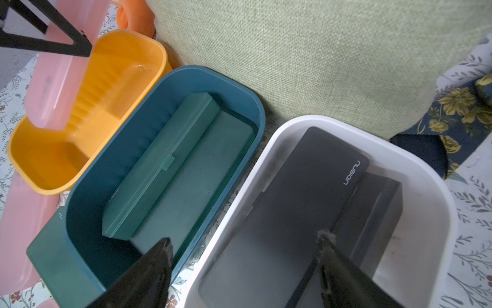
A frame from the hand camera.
Prompt: Would moving the gripper 40 cm in its pointing direction leave it still before the pink case at column 59, row 73?
Options: No | Yes
Response: No

Prompt: How far forward must the end effector still travel before its fingertips draw even with the white tub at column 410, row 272?
Options: 5.1 cm | 3.0 cm
Response: 3.0 cm

Prompt: Please give the horizontal and the vertical move that line up the jaws with the pink case at column 59, row 73.
Options: right by 21.9 cm and up by 7.4 cm | right by 21.9 cm and down by 7.4 cm | left by 21.9 cm and up by 7.4 cm | left by 21.9 cm and down by 7.4 cm
Response: left by 21.9 cm and up by 7.4 cm

Prompt: Exercise: find the lateral displacement from the fingertips to the white tub.
Options: left by 14.8 cm | right by 14.8 cm
Response: right by 14.8 cm

Prompt: As seen by the hand camera, should the hand move up or down to line up on the white tub?
Options: down | up
Response: down

